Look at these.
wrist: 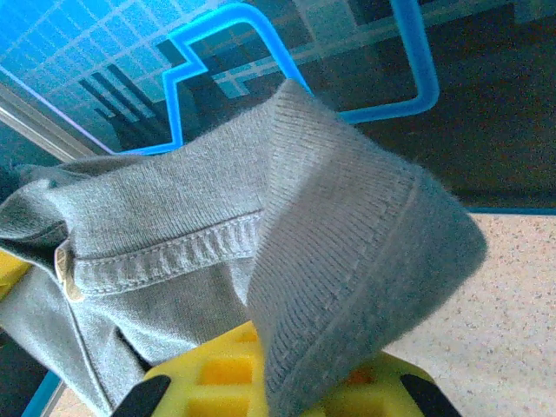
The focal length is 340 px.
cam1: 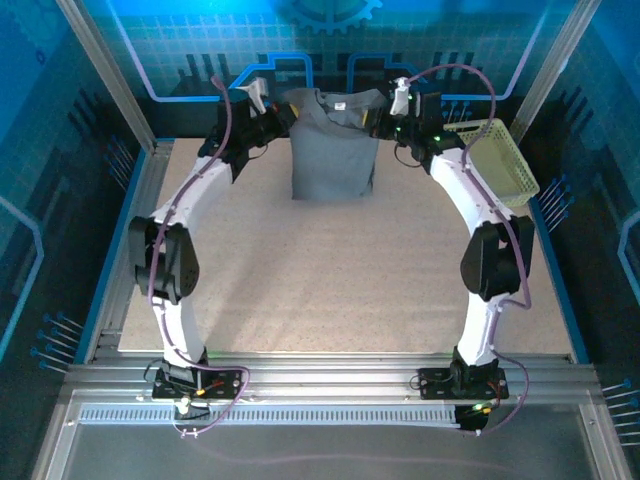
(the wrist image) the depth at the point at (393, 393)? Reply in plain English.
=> That's 2.2 inches.
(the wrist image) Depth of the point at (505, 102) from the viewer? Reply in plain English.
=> Around 10.6 inches.
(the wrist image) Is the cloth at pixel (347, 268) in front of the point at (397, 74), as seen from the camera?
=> yes
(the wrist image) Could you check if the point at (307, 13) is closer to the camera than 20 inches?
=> yes
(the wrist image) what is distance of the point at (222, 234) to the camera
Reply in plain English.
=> Close to 3.8 inches.
